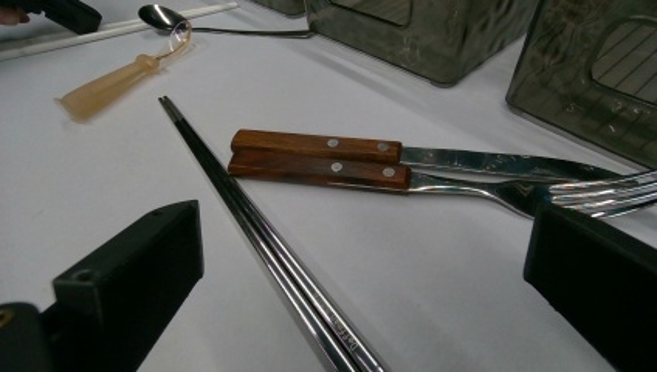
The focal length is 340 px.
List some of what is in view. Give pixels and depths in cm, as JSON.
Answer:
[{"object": "metal chopsticks", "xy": [254, 233], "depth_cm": 16.4}]

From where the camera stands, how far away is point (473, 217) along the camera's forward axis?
0.504 feet

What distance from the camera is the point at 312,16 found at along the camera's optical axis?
0.916 feet

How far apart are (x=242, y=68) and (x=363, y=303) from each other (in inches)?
8.31

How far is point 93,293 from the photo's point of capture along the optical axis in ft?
0.17

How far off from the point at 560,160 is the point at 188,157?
205 mm

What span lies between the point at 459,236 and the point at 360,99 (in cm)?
11.4

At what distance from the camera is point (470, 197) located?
0.16 m

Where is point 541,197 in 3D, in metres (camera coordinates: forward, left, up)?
(0.152, -0.097, -0.005)

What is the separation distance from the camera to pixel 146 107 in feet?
0.82

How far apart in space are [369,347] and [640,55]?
161mm

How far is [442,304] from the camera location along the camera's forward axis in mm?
131

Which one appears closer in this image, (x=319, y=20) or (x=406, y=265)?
(x=406, y=265)

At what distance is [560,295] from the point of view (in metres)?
0.08

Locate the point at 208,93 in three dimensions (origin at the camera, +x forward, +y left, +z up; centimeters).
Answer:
(25.2, 9.0, 6.9)

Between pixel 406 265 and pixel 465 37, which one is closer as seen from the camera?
pixel 406 265

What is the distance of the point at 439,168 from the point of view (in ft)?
0.56

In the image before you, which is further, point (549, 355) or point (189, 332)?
point (189, 332)
